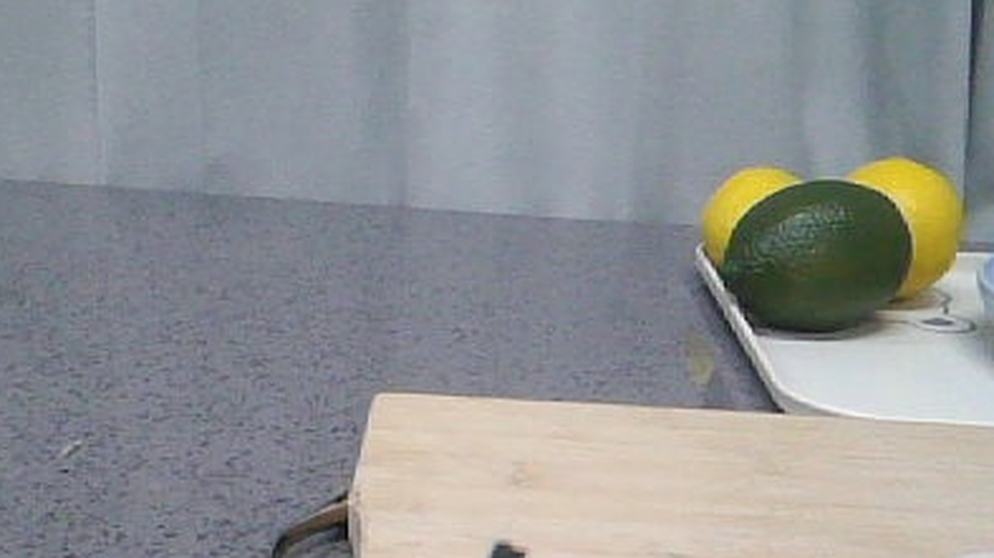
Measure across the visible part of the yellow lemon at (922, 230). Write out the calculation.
Real span ≈ 6.3 cm
Edges: (891, 156), (941, 273)
Apparent span = √((941 − 891)² + (273 − 156)²) = 127 px
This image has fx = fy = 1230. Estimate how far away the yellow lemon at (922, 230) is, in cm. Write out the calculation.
Depth = focal length × real span ÷ apparent span = 1230 × 6.3 ÷ 127 = 61.0 cm
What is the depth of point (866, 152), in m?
0.753
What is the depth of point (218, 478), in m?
0.379
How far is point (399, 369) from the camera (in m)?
0.482
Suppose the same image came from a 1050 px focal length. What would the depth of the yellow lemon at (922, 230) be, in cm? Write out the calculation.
Depth = focal length × real span ÷ apparent span = 1050 × 6.3 ÷ 127 = 52.1 cm
